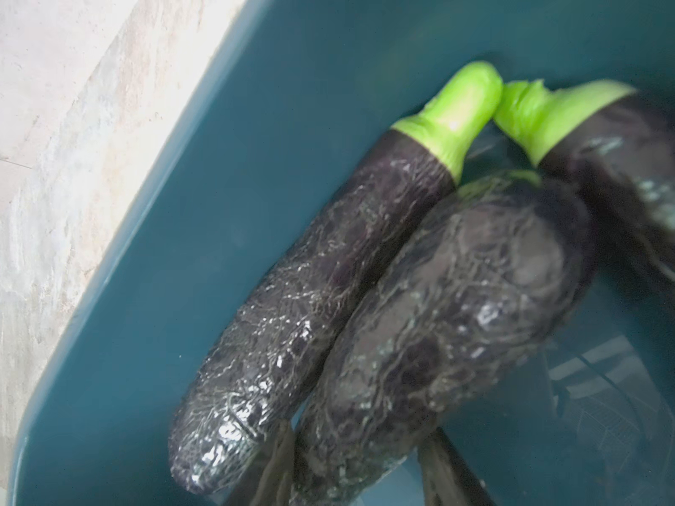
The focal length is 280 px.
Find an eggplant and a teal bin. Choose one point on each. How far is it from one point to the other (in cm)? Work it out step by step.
Eggplant: pixel (260, 370), depth ≈ 9.9 cm
Teal bin: pixel (614, 422), depth ≈ 8.4 cm
Offset in the image plane ≈ 11.1 cm
Depth offset = 9.9 - 8.4 = 1.5 cm
Straight-line distance = √(offset in the image plane² + depth offset²) = √(11.1² + 1.5²) = 11.2 cm
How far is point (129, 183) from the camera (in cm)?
22.0
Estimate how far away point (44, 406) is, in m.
0.089
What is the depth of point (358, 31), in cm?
7.1
